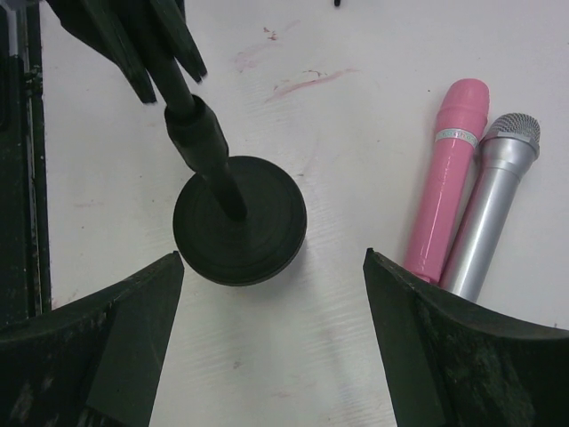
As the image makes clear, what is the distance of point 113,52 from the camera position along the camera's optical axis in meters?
0.109

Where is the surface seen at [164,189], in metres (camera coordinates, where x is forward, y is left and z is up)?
(0.360, 0.126, 0.026)

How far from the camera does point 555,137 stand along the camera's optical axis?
1.160 ft

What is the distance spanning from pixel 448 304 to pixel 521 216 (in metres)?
0.302

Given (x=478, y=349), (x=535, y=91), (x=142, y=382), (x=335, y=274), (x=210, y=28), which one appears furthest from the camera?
(x=210, y=28)

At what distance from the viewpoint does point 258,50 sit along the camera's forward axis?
1.355 ft

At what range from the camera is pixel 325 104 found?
0.383 meters

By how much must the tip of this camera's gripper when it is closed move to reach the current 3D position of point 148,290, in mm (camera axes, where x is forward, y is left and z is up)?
(-36, 39, -5)

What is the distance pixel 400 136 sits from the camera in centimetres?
36.4

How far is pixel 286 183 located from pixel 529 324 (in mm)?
224

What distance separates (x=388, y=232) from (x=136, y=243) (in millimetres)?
245

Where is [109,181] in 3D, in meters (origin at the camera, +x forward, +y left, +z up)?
(0.367, 0.187, 0.035)

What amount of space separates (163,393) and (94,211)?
0.629 feet

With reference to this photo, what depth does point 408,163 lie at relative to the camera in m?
0.354

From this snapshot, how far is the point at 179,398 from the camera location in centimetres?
29.5

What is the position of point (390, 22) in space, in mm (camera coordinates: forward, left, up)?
(415, -125, 231)

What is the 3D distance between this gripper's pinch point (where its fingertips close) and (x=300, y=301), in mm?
177

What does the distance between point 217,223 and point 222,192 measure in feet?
0.194

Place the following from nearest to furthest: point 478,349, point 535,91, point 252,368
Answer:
1. point 478,349
2. point 252,368
3. point 535,91

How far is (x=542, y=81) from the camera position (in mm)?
376

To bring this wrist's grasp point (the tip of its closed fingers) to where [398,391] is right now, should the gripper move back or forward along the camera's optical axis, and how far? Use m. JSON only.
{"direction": "back", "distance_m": 0.042}

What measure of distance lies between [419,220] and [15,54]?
513mm

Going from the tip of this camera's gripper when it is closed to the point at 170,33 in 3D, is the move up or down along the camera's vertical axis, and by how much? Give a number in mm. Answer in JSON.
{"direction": "up", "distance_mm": 77}

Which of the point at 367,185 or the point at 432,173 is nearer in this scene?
the point at 432,173

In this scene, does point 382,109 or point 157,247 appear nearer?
point 157,247

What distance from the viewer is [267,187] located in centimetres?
28.4
